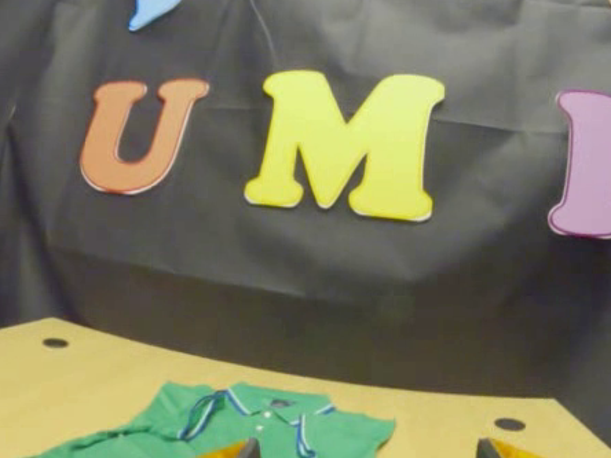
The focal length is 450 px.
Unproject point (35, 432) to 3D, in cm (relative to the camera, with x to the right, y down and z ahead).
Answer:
(-35.9, 27.7, 42.2)

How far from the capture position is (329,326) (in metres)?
0.79

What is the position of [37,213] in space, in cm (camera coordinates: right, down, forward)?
(-65.0, -5.1, 91.7)

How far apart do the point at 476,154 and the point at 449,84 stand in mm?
174

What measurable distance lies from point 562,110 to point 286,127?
53.5 centimetres

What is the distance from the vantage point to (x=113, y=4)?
1010 mm

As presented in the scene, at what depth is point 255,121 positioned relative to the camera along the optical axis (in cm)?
86.9

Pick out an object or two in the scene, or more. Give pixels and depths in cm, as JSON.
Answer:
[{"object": "collar", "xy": [262, 406], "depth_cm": 61.1}]

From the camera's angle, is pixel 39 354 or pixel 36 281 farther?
pixel 36 281

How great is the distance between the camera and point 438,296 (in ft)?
2.42

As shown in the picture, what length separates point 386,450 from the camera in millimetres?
514

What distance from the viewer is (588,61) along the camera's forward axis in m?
0.70

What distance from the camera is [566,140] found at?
0.69 metres

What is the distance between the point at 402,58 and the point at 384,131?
191 millimetres

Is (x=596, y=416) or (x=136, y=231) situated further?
(x=136, y=231)

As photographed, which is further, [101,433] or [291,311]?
[291,311]

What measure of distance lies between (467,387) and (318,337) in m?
0.31

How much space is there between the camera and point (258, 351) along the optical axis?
823 mm
